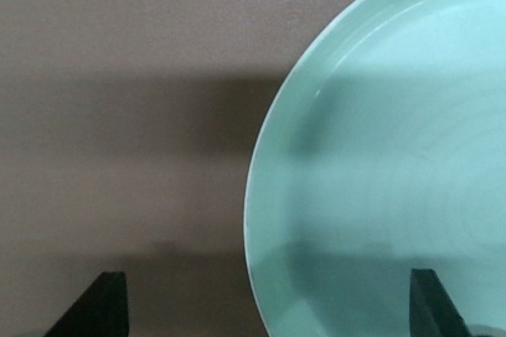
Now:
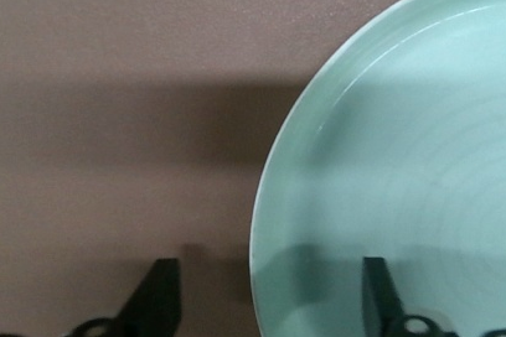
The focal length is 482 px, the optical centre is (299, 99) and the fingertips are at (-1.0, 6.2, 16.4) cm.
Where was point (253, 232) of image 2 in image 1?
[247, 221]
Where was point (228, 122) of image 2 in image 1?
[223, 103]
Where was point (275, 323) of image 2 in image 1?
[278, 315]
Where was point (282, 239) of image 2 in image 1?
[276, 230]
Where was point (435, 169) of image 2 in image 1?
[421, 151]
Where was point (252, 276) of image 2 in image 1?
[250, 267]
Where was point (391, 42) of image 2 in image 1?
[379, 20]
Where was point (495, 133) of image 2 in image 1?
[481, 114]
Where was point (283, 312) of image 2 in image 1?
[285, 304]
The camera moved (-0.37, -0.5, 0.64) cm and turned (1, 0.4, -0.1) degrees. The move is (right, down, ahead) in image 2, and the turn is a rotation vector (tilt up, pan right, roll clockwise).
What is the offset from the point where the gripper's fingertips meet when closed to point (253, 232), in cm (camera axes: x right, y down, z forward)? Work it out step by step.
In image 1: (247, 221)
Lens distortion: small
Corrected for the turn = (247, 221) rotated by (-1, -0.4, 0.1) degrees = (243, 230)
Disparity in x = 243 - 253 = -10 px
Pixels from centre = 243 - 299 = -56 px
Depth = (focal length * move right - pixels from centre * move ahead) / disparity = (482 * (-0.37) - (-56) * 0.64) / (-10) = (-178.34 - (-35.84)) / (-10) = -142.5 / (-10) = 14.2 cm
Right of the camera = (x - centre x) * depth / focal length = (253 - 299) * 14.2 / 482 = -1.4 cm
Down from the camera = (y - centre y) * depth / focal length = (232 - 99) * 14.2 / 482 = 3.9 cm
Offset = (right, down, depth) - fingertips = (-1.4, 3.9, 14.2) - (-1.0, 6.2, 16.4) = (-0.4, -2.3, -2.2) cm
Between the fingers? no
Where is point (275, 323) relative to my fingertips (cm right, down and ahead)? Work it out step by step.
In image 1: (278, 315)
Lens distortion: small
Corrected for the turn = (278, 315) rotated by (-1, -0.4, 0.1) degrees = (274, 325)
Disparity in y = 325 - 323 = 2 px, too small to triangulate
Estimated depth: about 15.5 cm
Right of the camera = (x - centre x) * depth / focal length = (275 - 299) * 15.5 / 482 = -0.8 cm
Down from the camera = (y - centre y) * depth / focal length = (323 - 99) * 15.5 / 482 = 7.2 cm
Offset = (right, down, depth) - fingertips = (-0.8, 7.2, 15.5) - (-1.0, 6.2, 16.4) = (0.2, 1.0, -0.9) cm
Between the fingers? yes
